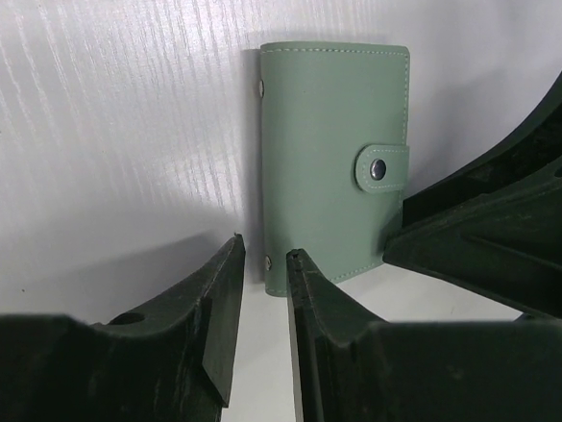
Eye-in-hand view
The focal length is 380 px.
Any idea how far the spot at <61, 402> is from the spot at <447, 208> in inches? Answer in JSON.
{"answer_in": 7.7}
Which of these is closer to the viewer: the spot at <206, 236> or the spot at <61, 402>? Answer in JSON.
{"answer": "spot at <61, 402>"}
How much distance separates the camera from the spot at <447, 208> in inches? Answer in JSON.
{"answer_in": 7.8}
